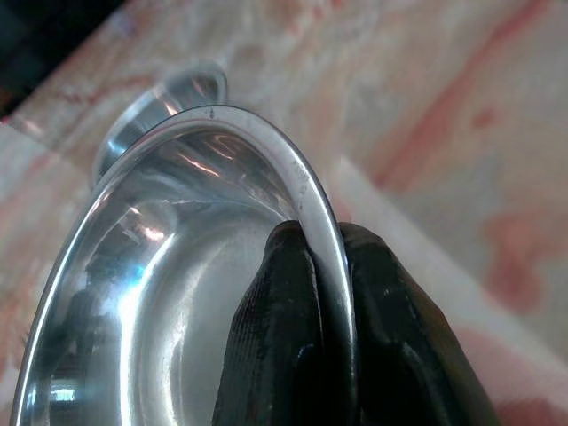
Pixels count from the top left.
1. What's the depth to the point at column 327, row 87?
Around 0.237 m.
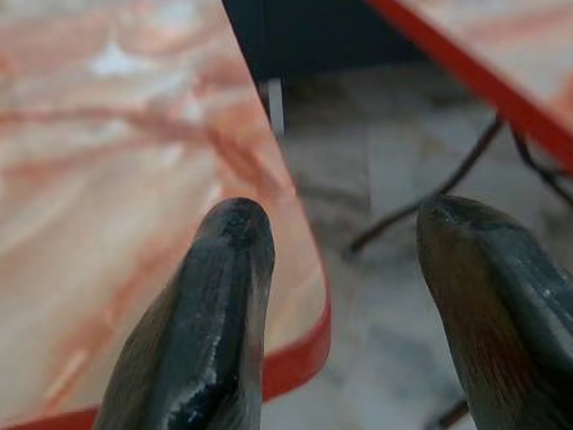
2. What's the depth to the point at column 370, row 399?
Around 0.942 m.
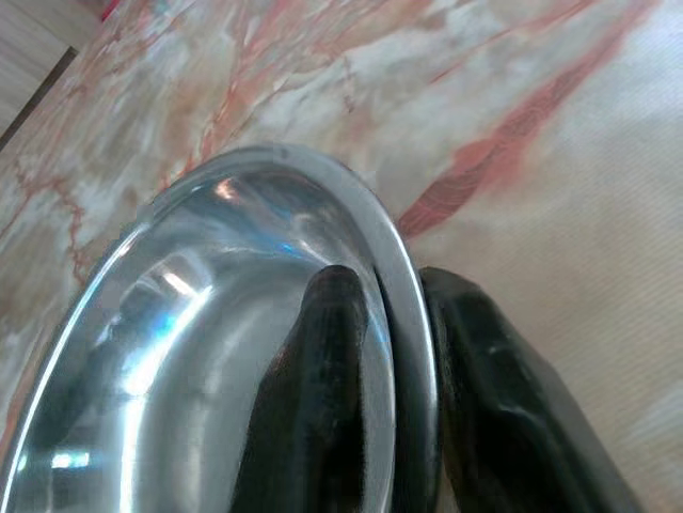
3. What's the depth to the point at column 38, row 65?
Around 0.843 m.
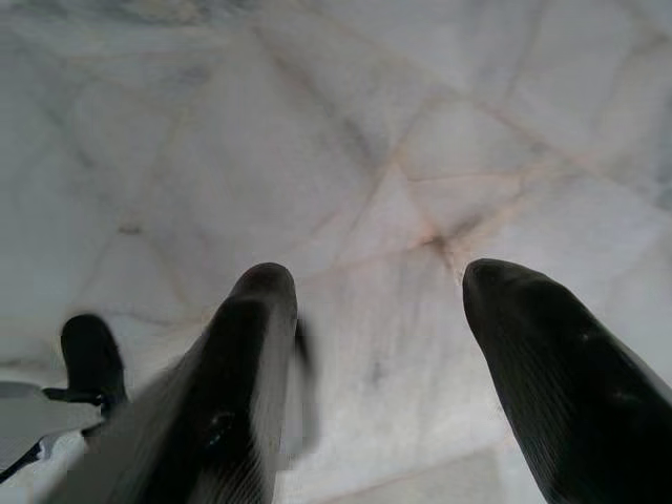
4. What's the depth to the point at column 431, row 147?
Around 0.668 m.
